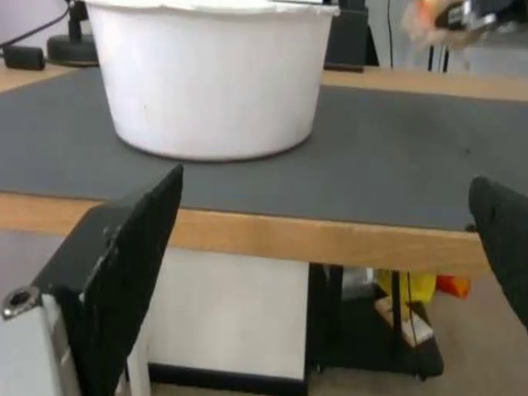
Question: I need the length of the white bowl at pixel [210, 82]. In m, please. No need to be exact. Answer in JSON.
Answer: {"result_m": 0.19}

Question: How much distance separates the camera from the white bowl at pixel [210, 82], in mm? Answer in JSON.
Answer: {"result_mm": 283}

